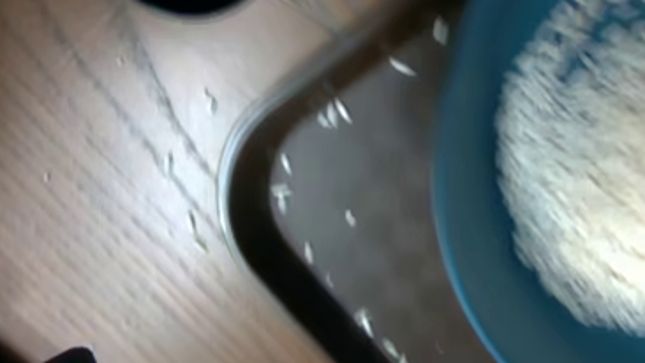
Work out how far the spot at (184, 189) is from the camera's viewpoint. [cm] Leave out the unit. 21.7
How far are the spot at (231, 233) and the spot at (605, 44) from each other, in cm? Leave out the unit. 14.0
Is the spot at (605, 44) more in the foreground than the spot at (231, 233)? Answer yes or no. yes
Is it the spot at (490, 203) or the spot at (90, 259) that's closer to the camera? spot at (490, 203)
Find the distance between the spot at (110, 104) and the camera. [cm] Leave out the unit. 21.0
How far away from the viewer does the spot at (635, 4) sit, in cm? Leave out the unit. 16.7
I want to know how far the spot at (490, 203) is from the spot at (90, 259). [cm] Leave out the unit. 15.6
